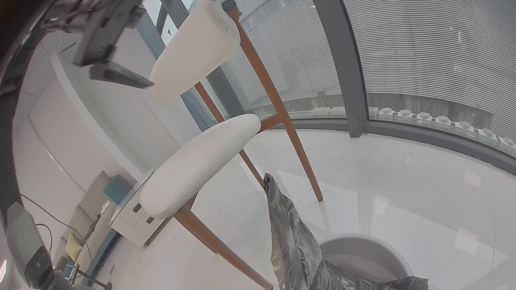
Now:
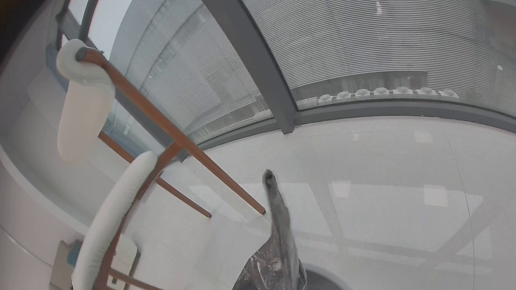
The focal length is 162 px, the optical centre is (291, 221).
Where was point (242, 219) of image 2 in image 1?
[296, 199]
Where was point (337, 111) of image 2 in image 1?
[403, 131]
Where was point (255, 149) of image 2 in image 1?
[319, 142]
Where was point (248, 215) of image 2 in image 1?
[303, 198]
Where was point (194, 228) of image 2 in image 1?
[245, 195]
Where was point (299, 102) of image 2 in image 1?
[368, 108]
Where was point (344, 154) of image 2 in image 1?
[401, 171]
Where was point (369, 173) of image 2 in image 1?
[420, 194]
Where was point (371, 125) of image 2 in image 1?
[430, 152]
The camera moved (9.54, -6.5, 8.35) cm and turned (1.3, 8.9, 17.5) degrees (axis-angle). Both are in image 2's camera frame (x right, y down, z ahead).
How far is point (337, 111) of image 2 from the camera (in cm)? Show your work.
Same point in image 1: (403, 131)
Lens distortion: too large to triangulate
Estimated depth ≈ 73.9 cm
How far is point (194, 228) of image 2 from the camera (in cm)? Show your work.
Same point in image 1: (245, 195)
Lens distortion: too large to triangulate
Estimated depth ≈ 83.7 cm
